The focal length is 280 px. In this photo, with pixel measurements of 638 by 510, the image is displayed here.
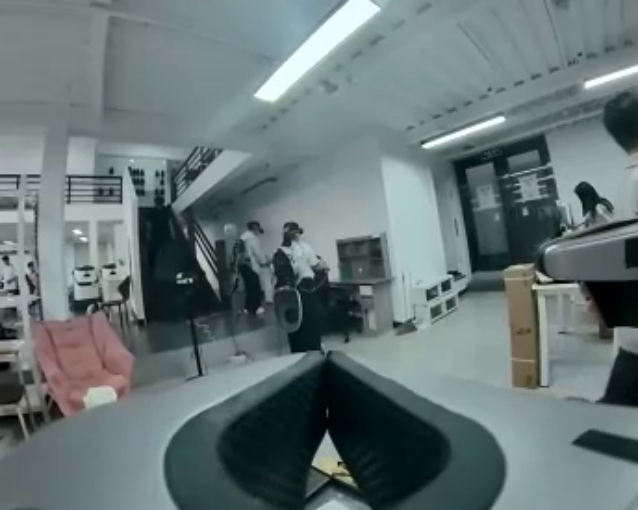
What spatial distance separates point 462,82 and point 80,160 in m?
8.634

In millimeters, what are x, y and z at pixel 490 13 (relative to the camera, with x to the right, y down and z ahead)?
(1423, -1928, 1566)

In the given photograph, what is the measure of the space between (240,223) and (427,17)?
17.133 ft

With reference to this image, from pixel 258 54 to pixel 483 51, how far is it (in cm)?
216.2

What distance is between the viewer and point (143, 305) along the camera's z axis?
4.070 metres

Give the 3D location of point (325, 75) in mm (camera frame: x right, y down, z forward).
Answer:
(59, -1737, 2376)

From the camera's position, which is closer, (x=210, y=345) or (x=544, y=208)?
(x=210, y=345)

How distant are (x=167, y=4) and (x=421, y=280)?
4312mm

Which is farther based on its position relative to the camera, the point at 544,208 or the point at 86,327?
the point at 544,208

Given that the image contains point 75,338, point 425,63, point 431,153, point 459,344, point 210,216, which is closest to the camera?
point 75,338

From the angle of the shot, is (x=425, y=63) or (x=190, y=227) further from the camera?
(x=190, y=227)

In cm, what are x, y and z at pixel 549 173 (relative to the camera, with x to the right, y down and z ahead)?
(409.2, -132.2, 397.5)

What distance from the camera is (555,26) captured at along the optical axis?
1589 millimetres

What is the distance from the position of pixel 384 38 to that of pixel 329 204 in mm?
2686

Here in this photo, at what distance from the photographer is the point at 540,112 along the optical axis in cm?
311.7

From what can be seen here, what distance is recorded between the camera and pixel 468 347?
8.958 feet

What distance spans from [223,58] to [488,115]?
10.786ft

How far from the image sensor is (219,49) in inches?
71.56

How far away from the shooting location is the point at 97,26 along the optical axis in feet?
3.649

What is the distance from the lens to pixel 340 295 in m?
4.030

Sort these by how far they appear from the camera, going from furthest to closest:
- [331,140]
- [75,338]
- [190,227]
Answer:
[190,227]
[331,140]
[75,338]

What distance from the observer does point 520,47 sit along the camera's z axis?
77.31 inches

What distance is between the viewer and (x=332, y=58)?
212.6 centimetres
